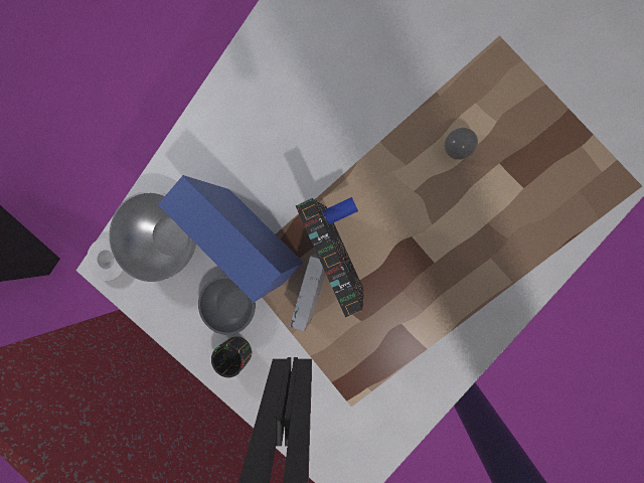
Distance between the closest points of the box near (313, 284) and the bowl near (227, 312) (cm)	6.6
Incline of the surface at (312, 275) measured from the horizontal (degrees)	0
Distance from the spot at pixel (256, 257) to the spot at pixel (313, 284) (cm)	9.6
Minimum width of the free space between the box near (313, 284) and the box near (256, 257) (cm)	1.7
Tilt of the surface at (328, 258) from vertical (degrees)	90
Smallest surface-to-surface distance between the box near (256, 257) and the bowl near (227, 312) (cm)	3.4
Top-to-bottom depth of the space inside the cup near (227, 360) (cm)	3.4
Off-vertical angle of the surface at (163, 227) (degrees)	90
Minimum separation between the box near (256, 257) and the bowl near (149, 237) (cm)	1.2
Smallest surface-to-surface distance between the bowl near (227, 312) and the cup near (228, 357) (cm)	1.0
